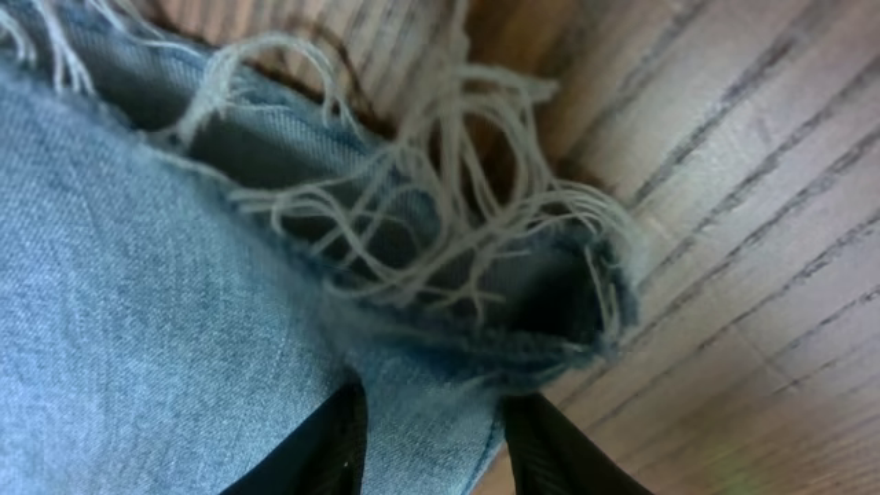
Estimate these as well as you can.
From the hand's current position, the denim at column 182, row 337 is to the left.
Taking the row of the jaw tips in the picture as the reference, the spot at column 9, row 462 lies below it.
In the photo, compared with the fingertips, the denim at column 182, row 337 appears higher.
